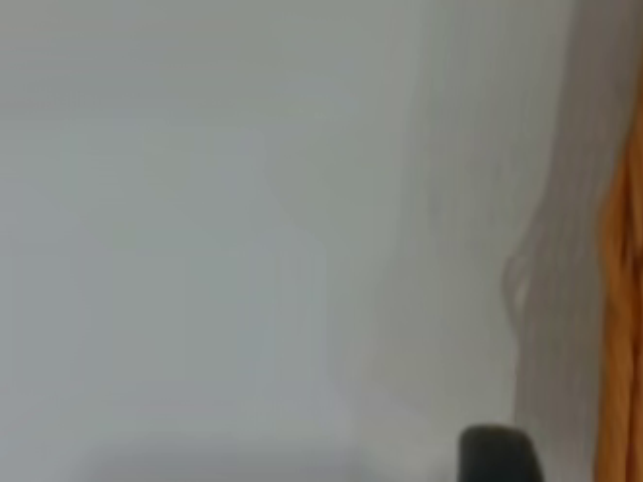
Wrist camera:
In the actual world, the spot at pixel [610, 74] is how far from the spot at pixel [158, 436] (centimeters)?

21.6

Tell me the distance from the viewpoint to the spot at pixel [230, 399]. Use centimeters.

42.1

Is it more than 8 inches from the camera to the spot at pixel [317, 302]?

Yes.

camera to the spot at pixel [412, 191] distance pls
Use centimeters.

44.1

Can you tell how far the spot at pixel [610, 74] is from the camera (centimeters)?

45.2

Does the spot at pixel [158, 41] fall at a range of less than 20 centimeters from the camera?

No.

